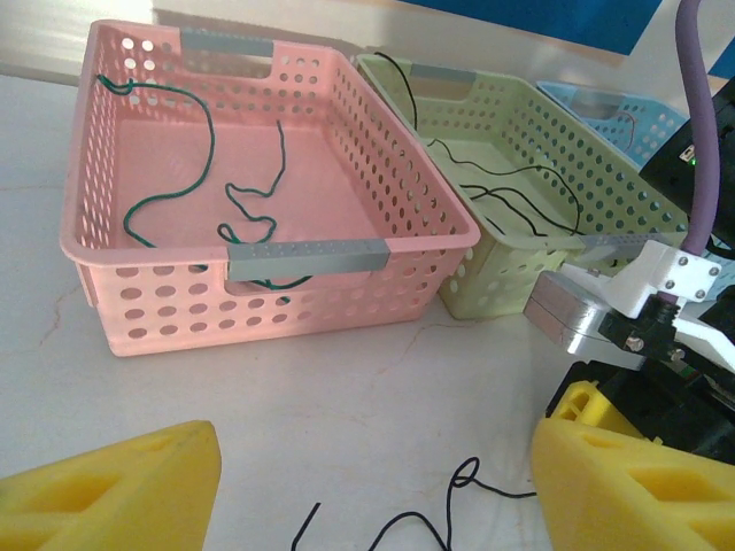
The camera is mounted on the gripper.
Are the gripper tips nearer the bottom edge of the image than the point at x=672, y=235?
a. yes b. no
a. yes
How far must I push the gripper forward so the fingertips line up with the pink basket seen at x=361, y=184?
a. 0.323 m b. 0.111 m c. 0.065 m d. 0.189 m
a. 0.323 m
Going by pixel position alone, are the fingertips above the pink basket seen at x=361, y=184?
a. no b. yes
a. no
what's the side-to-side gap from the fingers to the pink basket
Left by 0.010 m
